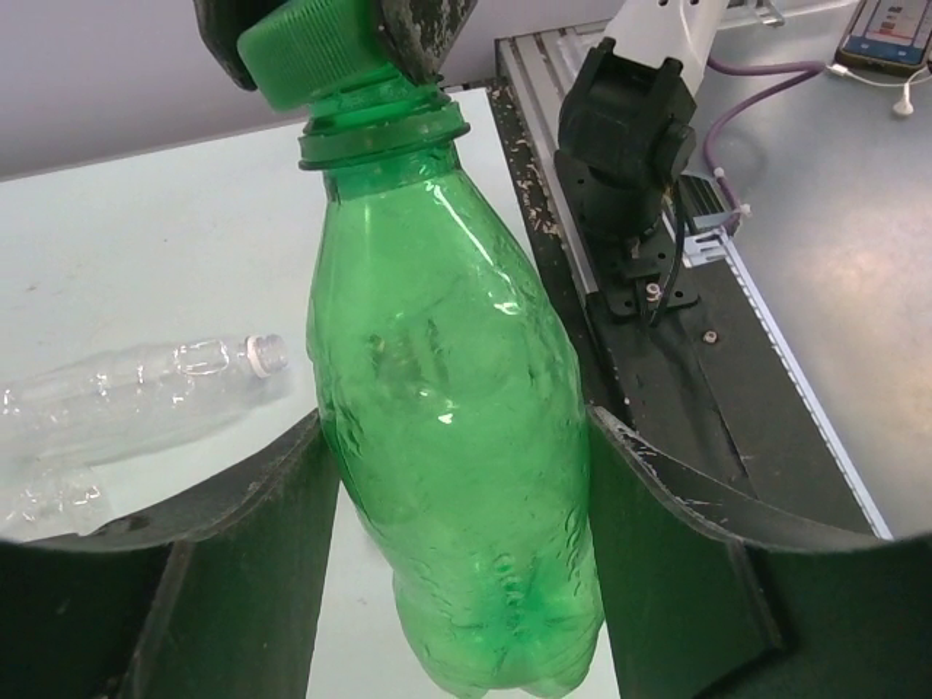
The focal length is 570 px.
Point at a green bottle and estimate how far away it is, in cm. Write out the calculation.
Location: (441, 350)
Edge pixels: (316, 373), (557, 319)
Size in the image = √((557 − 316)² + (373 − 319)²) = 247 px
True size ≈ 5.2 cm
Depth = focal length × true size ÷ size in the image = 570 × 5.2 ÷ 247 = 12.0 cm
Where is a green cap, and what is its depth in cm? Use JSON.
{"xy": [312, 47], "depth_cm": 9.4}
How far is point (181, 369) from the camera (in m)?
0.42
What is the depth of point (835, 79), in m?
0.56
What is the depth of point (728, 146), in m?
0.53
